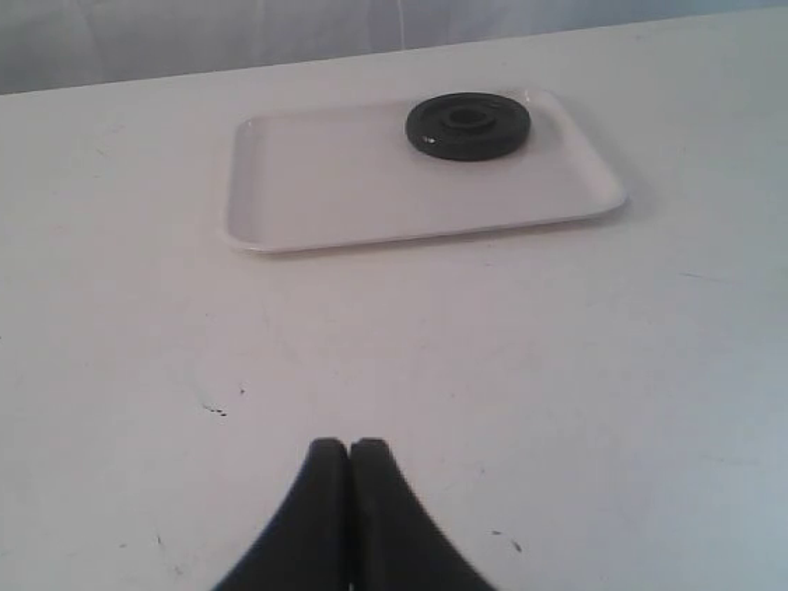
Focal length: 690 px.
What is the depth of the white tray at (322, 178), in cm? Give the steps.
Physical span ≈ 25.5 cm
Edge pixels: (231, 188), (594, 151)
Apparent span = √((594 - 231)² + (188 - 151)²) = 365 px
Distance = focal length · physical span / apparent span = 690 · 25.5 / 365 = 48.2 cm
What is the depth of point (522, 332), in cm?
36.0
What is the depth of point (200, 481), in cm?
30.5
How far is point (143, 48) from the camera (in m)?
0.691
